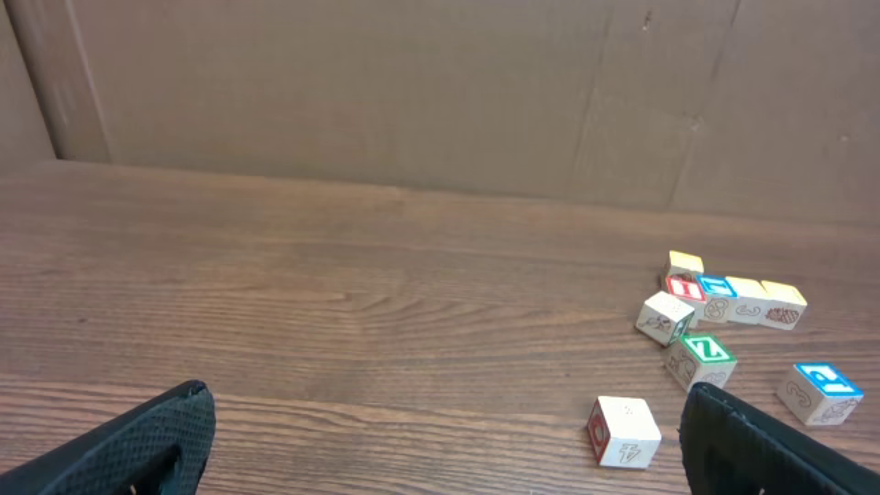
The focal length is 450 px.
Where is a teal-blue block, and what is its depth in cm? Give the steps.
Position in the image: (818, 392)
Edge pixels: (798, 417), (838, 370)
Size in the image = sqrt((838 - 798)^2 + (417 - 370)^2) = 62 px
Actual size ≈ 4.3 cm
Distance from the camera = focal length * actual size / size in the image = 450 * 4.3 / 62 = 31.2 cm
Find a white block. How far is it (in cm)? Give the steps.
Position in the image: (626, 432)
Edge pixels: (587, 430), (660, 435)
Size in the image = sqrt((660 - 587)^2 + (435 - 430)^2) = 73 px
Actual size ≈ 4.3 cm
Distance from the camera = focal length * actual size / size in the image = 450 * 4.3 / 73 = 26.5 cm
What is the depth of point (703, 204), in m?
0.614
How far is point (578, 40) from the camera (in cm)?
51.6
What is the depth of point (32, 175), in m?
0.560
